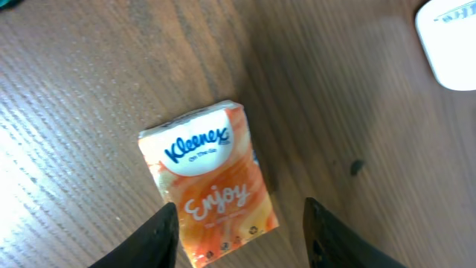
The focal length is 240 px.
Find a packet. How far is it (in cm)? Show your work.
Position in the image: (197, 149)
Opposite edges: (167, 201), (256, 162)
Size in pixels = sqrt((256 - 167)^2 + (201 - 162)^2) = 97 px
Physical size: about 4.7 cm
Depth = focal length * physical size / size in pixels = 240 * 4.7 / 97 = 11.6 cm
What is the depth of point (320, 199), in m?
0.181
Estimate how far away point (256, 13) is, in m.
0.149
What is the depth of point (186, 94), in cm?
13.6
